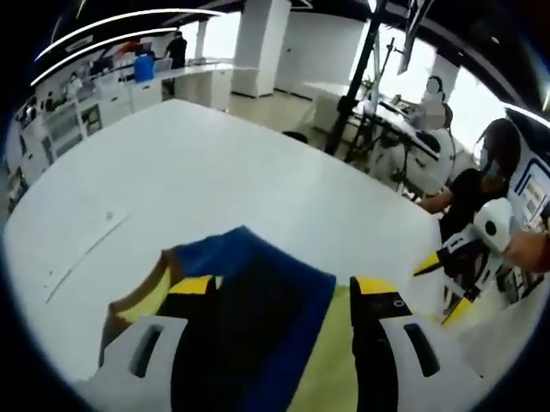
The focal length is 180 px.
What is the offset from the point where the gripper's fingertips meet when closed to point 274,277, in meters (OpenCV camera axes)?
(-0.007, 0.040, 0.084)

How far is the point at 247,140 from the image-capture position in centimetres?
44.7

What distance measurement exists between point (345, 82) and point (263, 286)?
4.337 metres

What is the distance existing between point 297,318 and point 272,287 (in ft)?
0.155

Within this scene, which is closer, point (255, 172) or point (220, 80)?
point (255, 172)

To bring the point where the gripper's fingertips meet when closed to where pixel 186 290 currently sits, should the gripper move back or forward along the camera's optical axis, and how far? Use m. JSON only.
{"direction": "back", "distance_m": 0.038}

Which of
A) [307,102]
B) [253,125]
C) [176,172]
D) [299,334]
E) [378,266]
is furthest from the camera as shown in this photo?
[307,102]

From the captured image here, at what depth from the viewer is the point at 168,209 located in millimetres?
254

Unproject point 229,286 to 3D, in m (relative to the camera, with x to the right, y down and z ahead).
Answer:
(-0.062, 0.098, 0.193)

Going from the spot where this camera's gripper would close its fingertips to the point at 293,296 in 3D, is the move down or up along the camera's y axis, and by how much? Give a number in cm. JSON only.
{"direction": "down", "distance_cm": 6.0}

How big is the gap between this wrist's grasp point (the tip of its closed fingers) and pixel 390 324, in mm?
85

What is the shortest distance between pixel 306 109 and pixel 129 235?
3.722 m

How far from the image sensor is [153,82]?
131.1 cm

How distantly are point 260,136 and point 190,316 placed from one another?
18.73 inches

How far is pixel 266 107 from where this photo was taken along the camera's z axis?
297.4 cm

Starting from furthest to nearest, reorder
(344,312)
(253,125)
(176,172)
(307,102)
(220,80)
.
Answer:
1. (307,102)
2. (220,80)
3. (253,125)
4. (176,172)
5. (344,312)

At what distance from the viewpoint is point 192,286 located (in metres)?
0.092

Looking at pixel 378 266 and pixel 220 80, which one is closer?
pixel 378 266

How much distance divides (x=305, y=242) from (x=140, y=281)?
24.3cm

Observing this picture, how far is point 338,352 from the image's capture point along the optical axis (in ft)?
0.504

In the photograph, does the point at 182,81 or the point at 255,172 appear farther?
the point at 182,81

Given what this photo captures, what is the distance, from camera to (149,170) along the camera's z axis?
1.011 feet

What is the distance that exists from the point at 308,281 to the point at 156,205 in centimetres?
26.4

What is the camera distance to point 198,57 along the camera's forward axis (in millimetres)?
3372

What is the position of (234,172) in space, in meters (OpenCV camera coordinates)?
(-0.094, -0.059, 0.346)

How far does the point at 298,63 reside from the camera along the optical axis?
333.5cm

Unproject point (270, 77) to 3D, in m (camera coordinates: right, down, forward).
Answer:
(-0.258, -2.743, 3.302)
